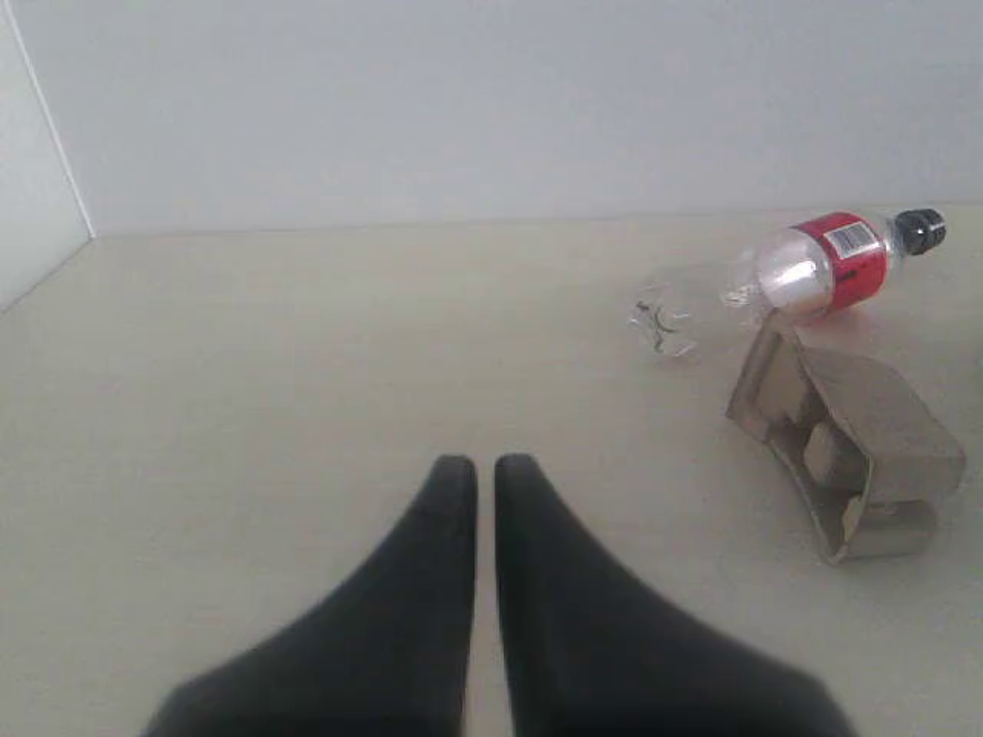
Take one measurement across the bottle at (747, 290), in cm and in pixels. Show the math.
Real span ~ 21.3 cm
Opposite edges: (641, 328), (943, 223)
Span in the image = sqrt((943 - 641)**2 + (328 - 223)**2) = 320 px
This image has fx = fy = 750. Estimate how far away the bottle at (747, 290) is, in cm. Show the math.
Distance = focal length * real span / span in the image = 750 * 21.3 / 320 = 49.9 cm
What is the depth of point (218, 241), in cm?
66.8
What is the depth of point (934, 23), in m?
0.548
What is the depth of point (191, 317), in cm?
56.0
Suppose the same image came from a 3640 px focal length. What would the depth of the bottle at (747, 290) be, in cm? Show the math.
Distance = focal length * real span / span in the image = 3640 * 21.3 / 320 = 242.3 cm
